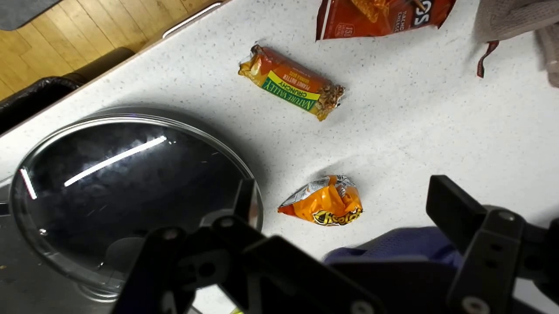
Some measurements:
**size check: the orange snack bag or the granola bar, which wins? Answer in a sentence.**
The granola bar is bigger in reality.

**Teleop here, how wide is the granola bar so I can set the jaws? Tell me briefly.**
Close to 4.4 centimetres.

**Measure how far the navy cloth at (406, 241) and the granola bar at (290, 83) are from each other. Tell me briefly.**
35.1 centimetres or so.

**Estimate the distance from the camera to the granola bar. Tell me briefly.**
Close to 34.9 centimetres.

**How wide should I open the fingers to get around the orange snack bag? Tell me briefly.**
6.5 centimetres or so.

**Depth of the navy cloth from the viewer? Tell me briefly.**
53.4 centimetres.

